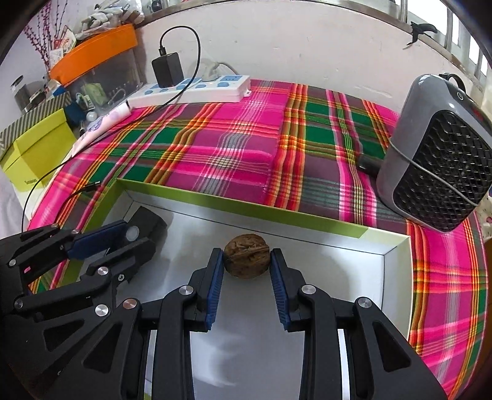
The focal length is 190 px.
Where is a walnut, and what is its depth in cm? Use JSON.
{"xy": [246, 254], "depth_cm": 11.0}
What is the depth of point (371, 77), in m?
0.272
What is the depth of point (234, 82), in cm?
26.2
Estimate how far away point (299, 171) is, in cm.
17.5
